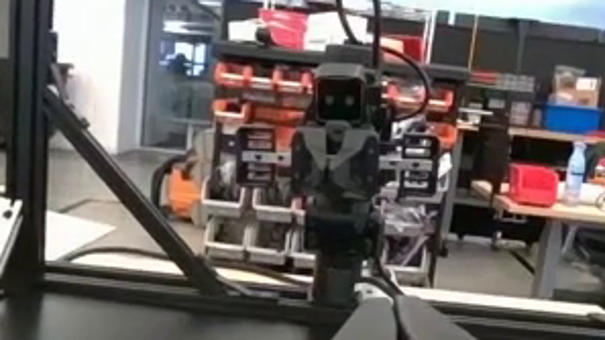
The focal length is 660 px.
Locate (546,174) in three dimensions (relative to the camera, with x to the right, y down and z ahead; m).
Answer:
(0.800, 0.014, 2.109)

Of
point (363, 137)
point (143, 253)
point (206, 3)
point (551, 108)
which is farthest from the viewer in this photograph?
point (206, 3)

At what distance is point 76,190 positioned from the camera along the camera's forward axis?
12.714 feet

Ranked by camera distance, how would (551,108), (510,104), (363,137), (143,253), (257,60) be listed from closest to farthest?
1. (363,137)
2. (143,253)
3. (257,60)
4. (510,104)
5. (551,108)

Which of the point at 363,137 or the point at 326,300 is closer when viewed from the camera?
the point at 363,137

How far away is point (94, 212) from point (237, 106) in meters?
1.870

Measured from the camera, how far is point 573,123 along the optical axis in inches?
136.26

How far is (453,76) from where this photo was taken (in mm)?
2074

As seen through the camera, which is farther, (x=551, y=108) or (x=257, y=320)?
(x=551, y=108)

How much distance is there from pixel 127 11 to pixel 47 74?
13.654 ft

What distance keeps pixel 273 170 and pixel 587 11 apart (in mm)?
3047

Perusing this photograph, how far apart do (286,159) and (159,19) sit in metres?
2.944

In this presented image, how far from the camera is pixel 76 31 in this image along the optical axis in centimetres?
459.9

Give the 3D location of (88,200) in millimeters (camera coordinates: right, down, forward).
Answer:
(-1238, 182, 3838)

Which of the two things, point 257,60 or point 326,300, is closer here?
point 326,300

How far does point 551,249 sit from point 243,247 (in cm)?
111.1

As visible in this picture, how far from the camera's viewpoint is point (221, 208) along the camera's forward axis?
211.6 centimetres

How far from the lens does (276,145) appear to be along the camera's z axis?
2.097 metres

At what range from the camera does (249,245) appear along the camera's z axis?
6.914ft

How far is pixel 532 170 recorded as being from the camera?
6.940 ft

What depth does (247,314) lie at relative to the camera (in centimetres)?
71.3

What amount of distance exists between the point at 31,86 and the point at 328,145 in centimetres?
32.4

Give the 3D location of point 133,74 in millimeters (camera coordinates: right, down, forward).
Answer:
(-1176, -663, 4662)
